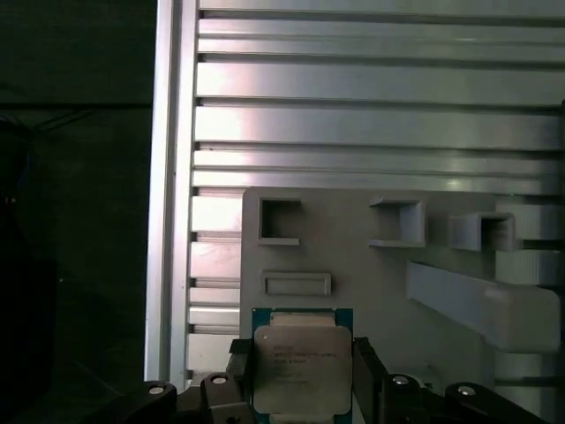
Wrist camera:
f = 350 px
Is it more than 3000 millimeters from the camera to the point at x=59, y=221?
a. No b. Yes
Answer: a. No
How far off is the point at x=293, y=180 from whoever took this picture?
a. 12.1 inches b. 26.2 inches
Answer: a. 12.1 inches
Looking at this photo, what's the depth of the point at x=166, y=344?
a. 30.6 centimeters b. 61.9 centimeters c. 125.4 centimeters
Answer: a. 30.6 centimeters
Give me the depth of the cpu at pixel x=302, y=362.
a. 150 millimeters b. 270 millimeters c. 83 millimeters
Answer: a. 150 millimeters
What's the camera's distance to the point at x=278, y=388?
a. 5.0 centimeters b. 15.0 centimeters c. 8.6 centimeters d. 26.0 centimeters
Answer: b. 15.0 centimeters
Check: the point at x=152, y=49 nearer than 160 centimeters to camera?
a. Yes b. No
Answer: a. Yes
